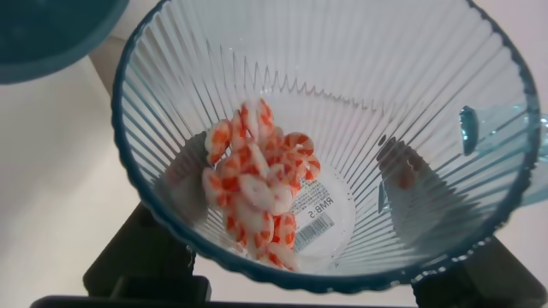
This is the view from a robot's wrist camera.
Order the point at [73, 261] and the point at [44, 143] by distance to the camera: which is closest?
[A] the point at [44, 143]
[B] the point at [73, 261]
A
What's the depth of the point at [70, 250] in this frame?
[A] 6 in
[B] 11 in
B
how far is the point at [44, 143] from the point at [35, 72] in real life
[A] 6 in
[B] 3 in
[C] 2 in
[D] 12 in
A
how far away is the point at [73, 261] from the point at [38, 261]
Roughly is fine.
2 in
